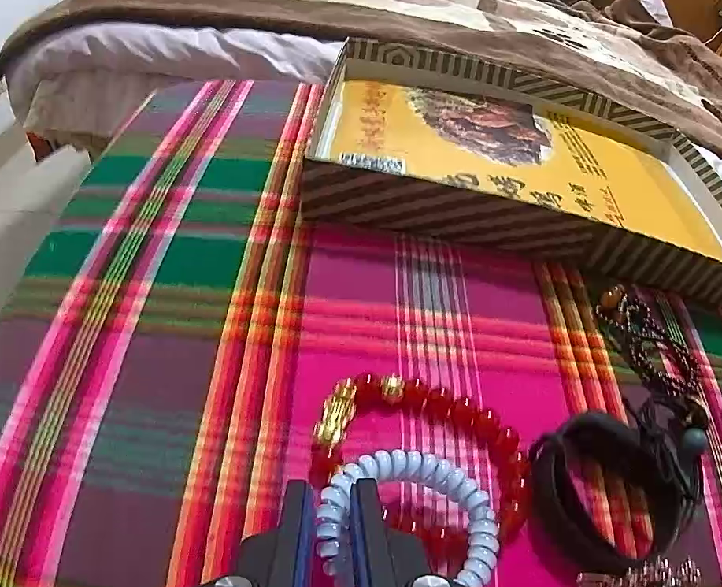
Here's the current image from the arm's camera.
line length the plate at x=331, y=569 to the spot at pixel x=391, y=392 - No plate in this image.
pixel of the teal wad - Not in this picture.
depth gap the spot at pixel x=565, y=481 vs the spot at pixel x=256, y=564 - 6.0 cm.
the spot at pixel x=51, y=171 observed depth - 115.8 cm.
